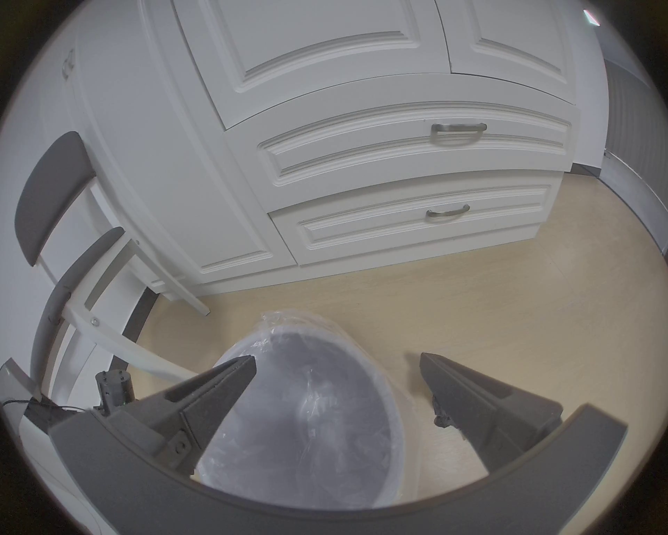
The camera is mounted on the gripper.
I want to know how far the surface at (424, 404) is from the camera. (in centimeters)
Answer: around 27.0 centimeters
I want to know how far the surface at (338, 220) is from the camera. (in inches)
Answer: around 15.7 inches
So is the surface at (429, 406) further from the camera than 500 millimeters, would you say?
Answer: no
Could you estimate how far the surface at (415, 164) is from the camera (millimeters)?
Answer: around 282 millimeters
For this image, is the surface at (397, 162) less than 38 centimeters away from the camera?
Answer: yes
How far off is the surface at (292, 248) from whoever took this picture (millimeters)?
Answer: around 456 millimeters
